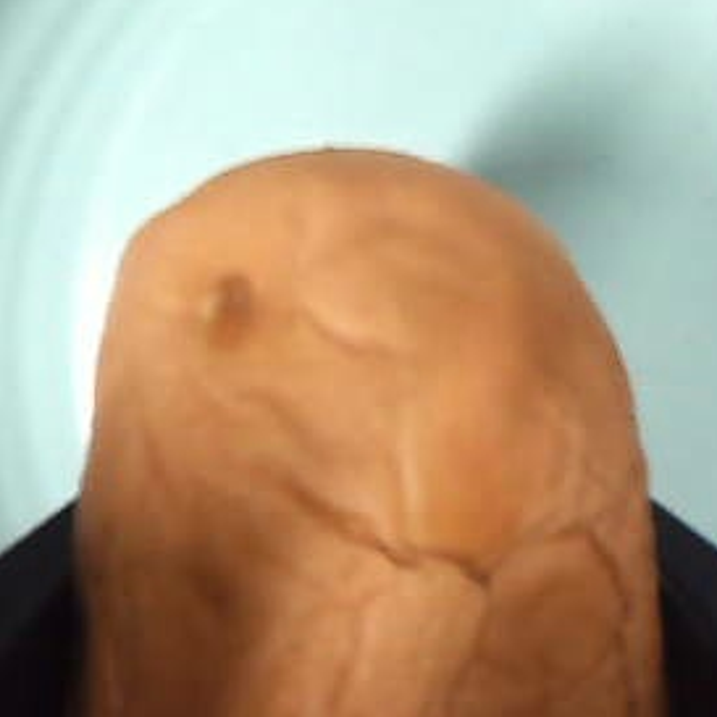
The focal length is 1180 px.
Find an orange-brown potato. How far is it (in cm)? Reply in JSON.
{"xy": [366, 542], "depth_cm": 8.0}
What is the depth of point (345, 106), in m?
0.18
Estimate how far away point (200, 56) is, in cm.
18.1
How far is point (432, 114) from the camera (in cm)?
17.7
